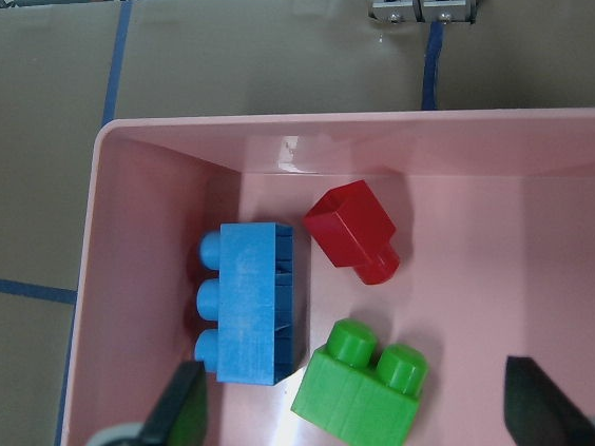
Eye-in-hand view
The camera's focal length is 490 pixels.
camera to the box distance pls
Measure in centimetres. 29.1 centimetres or so.
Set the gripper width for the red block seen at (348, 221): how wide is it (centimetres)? I'd put it at 4.4 centimetres.
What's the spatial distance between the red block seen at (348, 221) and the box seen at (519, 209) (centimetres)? 10.2 centimetres
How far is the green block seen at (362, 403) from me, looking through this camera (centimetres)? The camera is 26.5 centimetres from the green block seen at (362, 403).
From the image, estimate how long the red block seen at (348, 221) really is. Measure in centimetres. About 6.3 centimetres, I think.
